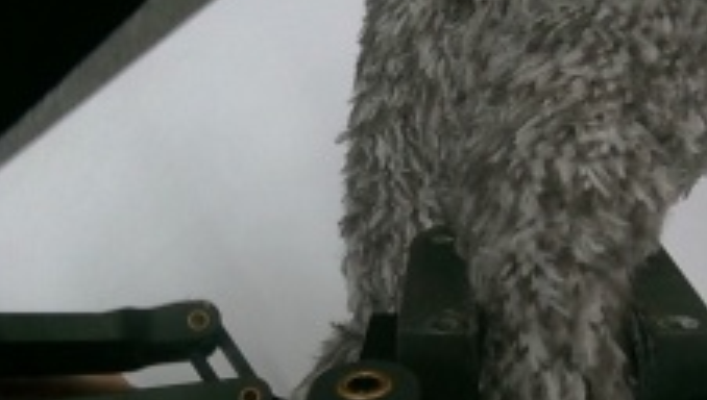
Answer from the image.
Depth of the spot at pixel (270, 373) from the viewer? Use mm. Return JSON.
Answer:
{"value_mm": 268}
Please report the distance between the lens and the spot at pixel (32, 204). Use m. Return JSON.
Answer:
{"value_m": 0.353}
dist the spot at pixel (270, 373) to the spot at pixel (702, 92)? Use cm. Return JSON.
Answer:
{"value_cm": 20.9}
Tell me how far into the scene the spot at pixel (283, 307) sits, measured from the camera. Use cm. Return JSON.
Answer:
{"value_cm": 27.6}
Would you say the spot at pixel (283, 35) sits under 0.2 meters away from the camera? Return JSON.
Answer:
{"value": false}
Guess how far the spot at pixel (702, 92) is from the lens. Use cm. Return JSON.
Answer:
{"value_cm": 9.5}
